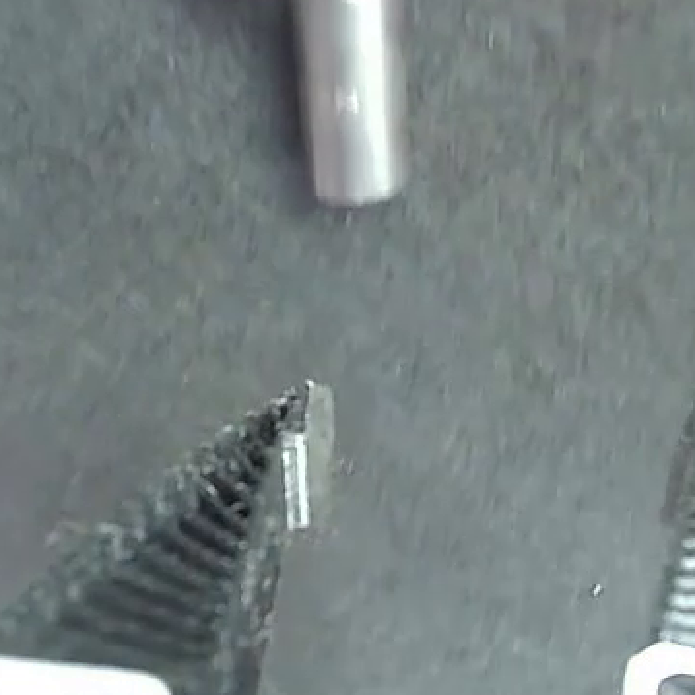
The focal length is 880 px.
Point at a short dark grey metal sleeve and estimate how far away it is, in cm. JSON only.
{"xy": [346, 12], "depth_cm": 14.0}
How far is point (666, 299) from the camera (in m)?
0.181
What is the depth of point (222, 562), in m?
0.096
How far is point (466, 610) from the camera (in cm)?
21.8
